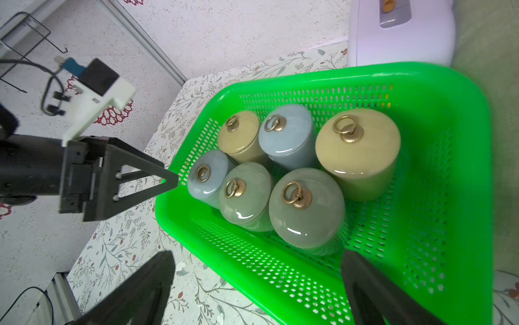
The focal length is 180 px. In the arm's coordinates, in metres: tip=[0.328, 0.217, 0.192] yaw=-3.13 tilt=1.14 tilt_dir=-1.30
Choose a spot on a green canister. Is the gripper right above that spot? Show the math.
Green canister: pixel (306, 208)
Going straight down, the gripper lands at: (326, 282)
Error right in the picture ~ 0.011 m, ignoring height (the point only appears left of the landing spot because of the viewpoint)
Error up in the picture ~ 0.053 m
Picture right, in the arm's axes = (cos(yaw), sin(yaw)) = (cos(-3.13), sin(-3.13)) = (-1.000, -0.012)
Picture up, in the arm's axes = (-sin(yaw), cos(yaw)) = (0.012, -1.000)
Move = error right * picture right + error up * picture up = 0.011 * (-1.000, -0.012) + 0.053 * (0.012, -1.000) = (-0.010, -0.053) m
Goal = tip + move = (0.328, 0.217) + (-0.010, -0.053) = (0.318, 0.164) m
Distance to move = sqrt((-0.010)**2 + (-0.053)**2) = 0.054 m
Lined up (within 0.02 m)? 0.054 >= 0.02, so no
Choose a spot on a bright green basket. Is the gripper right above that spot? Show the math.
Bright green basket: pixel (472, 168)
Going straight down, the gripper lands at: (326, 282)
Error right in the picture ~ 0.136 m
Error up in the picture ~ 0.060 m
Picture right, in the arm's axes = (cos(yaw), sin(yaw)) = (cos(-3.13), sin(-3.13)) = (-1.000, -0.012)
Picture up, in the arm's axes = (-sin(yaw), cos(yaw)) = (0.012, -1.000)
Move = error right * picture right + error up * picture up = 0.136 * (-1.000, -0.012) + 0.060 * (0.012, -1.000) = (-0.135, -0.062) m
Goal = tip + move = (0.328, 0.217) + (-0.135, -0.062) = (0.193, 0.155) m
Distance to move = sqrt((-0.135)**2 + (-0.062)**2) = 0.149 m
Lined up (within 0.02 m)? 0.149 >= 0.02, so no
